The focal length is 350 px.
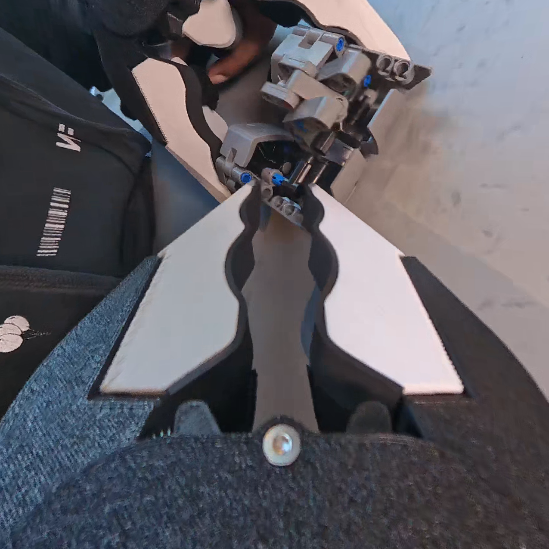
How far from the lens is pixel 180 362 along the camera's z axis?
0.07m

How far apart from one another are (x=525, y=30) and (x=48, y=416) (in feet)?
0.63

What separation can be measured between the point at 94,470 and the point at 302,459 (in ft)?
0.10

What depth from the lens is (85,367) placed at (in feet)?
0.23

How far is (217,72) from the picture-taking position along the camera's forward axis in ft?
0.71

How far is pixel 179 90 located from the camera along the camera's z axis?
162mm

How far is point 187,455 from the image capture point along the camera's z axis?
0.06 metres

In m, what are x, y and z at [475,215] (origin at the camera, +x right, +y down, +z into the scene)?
(0.075, -0.023, 0.125)

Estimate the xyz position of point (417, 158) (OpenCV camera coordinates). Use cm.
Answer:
(6.3, -5.2, 14.4)

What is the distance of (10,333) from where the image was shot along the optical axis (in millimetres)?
180

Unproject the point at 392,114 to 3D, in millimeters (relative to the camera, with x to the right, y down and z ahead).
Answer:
(54, -74, 145)

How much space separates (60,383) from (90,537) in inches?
1.12

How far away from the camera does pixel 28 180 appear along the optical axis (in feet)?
0.68

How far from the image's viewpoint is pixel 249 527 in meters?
0.05

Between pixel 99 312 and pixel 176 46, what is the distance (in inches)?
6.56

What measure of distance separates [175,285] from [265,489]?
0.162 ft

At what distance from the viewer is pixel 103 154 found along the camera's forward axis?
242mm
